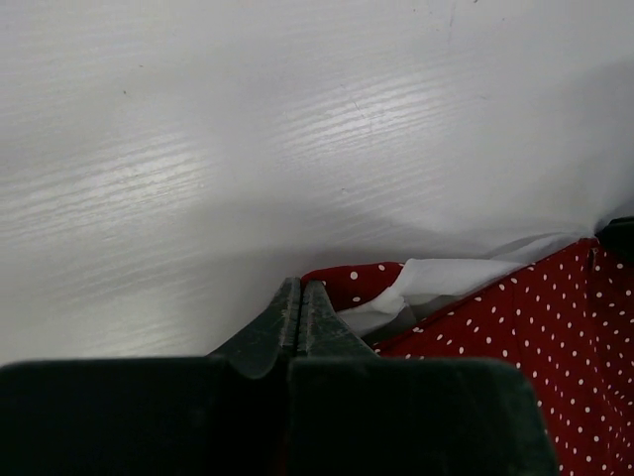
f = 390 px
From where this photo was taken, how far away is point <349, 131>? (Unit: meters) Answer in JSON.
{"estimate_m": 0.200}
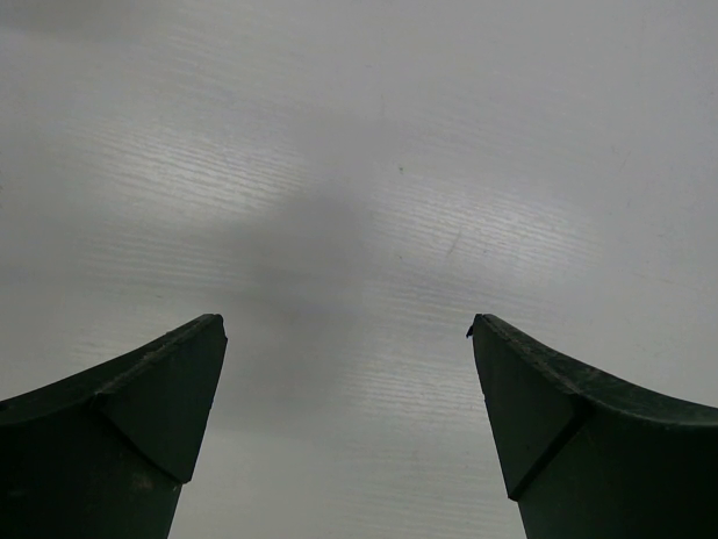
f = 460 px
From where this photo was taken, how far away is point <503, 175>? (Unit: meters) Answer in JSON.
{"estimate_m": 0.234}
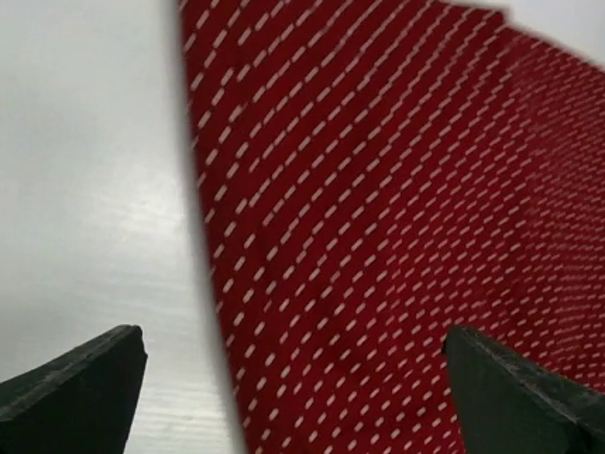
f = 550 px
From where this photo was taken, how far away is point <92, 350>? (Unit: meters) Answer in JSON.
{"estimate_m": 0.121}
